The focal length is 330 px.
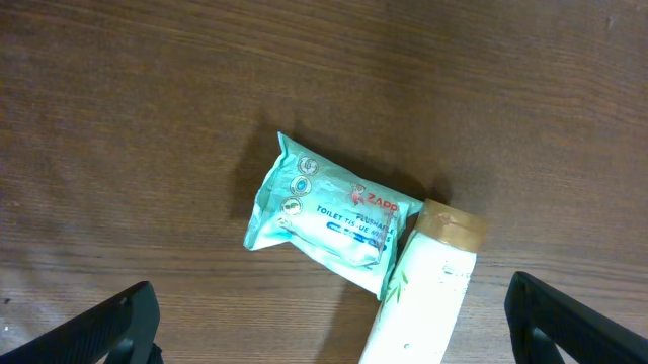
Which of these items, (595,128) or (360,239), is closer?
(360,239)

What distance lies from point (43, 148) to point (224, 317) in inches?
6.65

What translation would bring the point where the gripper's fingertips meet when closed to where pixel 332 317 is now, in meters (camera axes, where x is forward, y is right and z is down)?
(0.171, 0.008, 0.076)

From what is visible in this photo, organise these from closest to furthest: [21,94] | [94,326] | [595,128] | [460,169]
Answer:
[94,326]
[21,94]
[460,169]
[595,128]

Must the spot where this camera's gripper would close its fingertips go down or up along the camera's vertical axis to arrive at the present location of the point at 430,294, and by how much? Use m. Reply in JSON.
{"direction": "down", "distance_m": 0.046}

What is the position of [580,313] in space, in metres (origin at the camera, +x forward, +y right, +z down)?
(0.066, 0.052, 0.027)

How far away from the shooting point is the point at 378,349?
0.24 meters

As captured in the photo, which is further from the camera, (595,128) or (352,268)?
(595,128)

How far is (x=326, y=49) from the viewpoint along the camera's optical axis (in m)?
0.24

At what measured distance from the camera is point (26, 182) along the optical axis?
0.21 metres

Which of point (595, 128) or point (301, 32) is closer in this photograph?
point (301, 32)

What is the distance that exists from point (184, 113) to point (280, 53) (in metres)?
0.08

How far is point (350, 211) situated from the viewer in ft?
0.74

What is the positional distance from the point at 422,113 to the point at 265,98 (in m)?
0.12

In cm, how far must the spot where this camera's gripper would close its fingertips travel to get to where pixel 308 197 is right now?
12.5

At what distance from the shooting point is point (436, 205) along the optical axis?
0.24 meters

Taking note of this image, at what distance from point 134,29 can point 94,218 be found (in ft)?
0.43

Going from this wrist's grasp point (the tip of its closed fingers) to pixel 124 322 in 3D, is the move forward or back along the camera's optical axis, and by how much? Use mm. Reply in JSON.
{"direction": "back", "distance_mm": 22}

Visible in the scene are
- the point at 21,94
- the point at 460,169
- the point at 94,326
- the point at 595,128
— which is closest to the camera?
the point at 94,326

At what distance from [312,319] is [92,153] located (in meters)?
0.20

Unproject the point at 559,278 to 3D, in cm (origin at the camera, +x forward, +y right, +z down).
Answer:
(30.9, 22.4, 9.1)

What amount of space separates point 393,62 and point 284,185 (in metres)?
0.13

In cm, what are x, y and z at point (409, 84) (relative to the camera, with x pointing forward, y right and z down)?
(25.8, 6.7, -7.7)

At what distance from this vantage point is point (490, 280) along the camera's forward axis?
0.29 meters

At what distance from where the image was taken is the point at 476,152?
277 millimetres

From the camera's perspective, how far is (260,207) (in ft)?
0.70

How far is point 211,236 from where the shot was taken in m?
0.24
